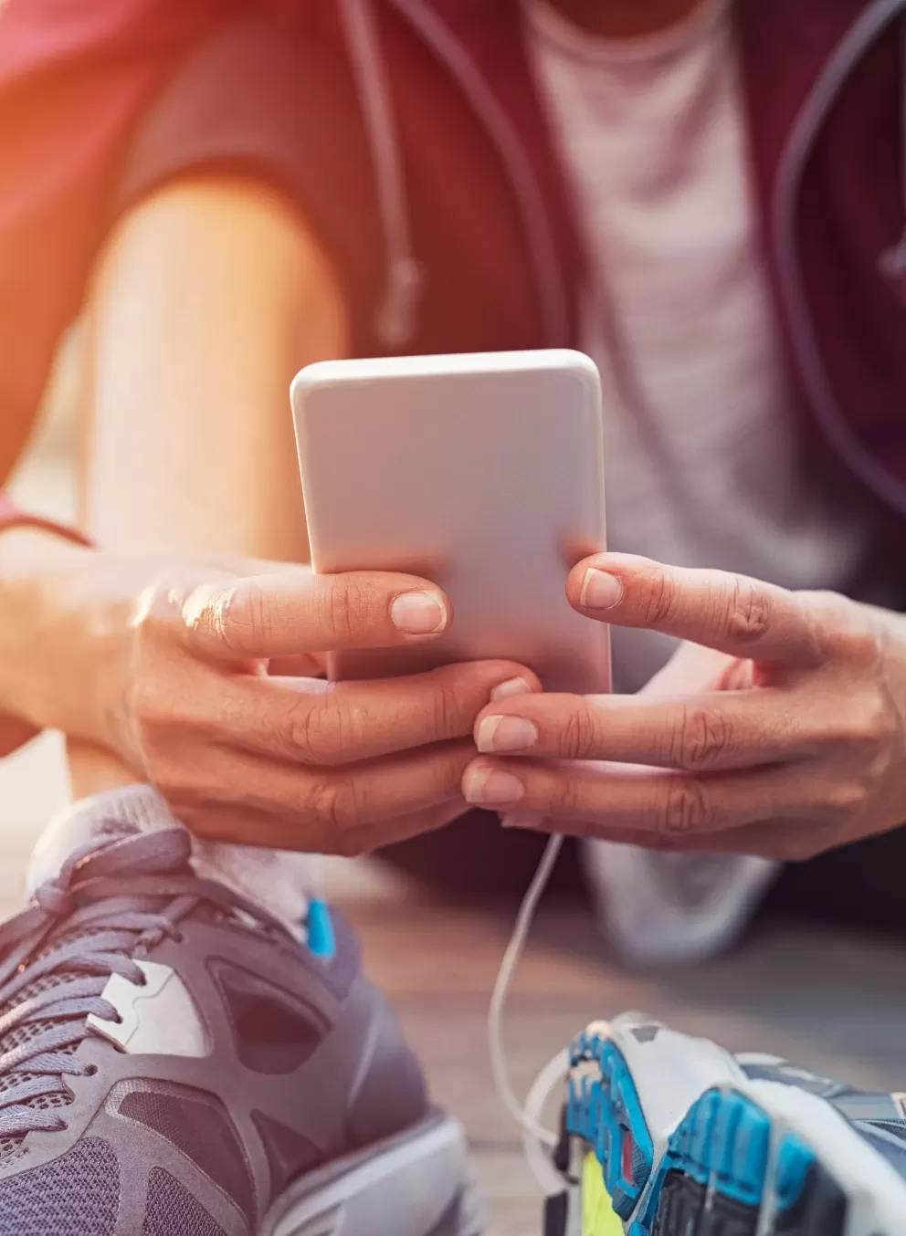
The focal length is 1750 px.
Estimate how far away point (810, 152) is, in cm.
53.0
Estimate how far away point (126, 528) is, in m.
0.501
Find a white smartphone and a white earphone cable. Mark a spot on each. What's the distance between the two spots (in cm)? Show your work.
White smartphone: pixel (464, 498), depth: about 37.0 cm
White earphone cable: pixel (497, 1037), depth: about 50.3 cm
Difference in the image plane: about 14.6 cm
Depth difference = 50.3 - 37.0 = 13.3 cm
Distance = sqrt(difference in the image plane^2 + depth difference^2) = sqrt(14.6^2 + 13.3^2) = 19.7 cm
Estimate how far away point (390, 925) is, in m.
0.616
